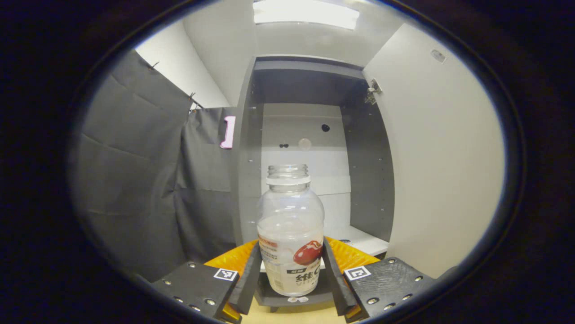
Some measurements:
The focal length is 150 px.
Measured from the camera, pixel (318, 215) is 109 mm away.
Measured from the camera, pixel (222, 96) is 2475 mm away.
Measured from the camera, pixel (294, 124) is 603 mm away.
